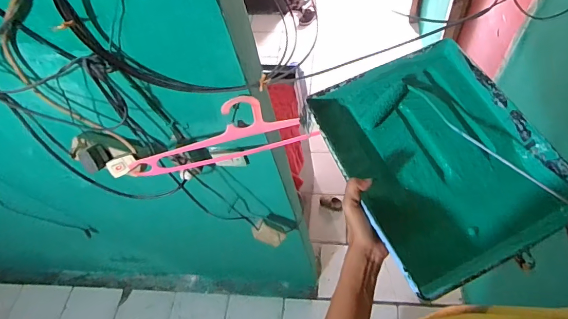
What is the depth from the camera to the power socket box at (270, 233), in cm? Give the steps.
Edges: (252, 227), (282, 243)
True span across the line of sight ≈ 10.7 cm
Span in the image = √((282 − 252)² + (243 − 227)²) = 34 px
Focal length ≈ 370 px
Distance = focal length × true span / span in the image = 370 × 10.7 / 34 = 116.4 cm
